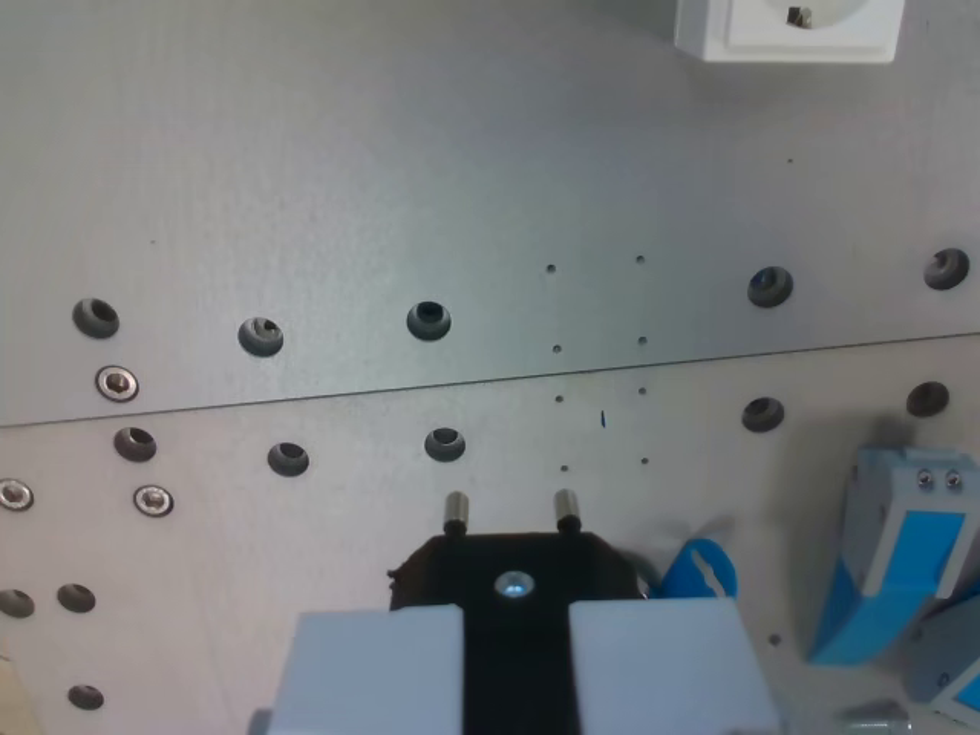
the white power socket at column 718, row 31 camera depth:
0.289 m
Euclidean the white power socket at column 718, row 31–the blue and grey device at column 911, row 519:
0.217 m
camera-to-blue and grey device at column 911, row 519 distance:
0.384 m
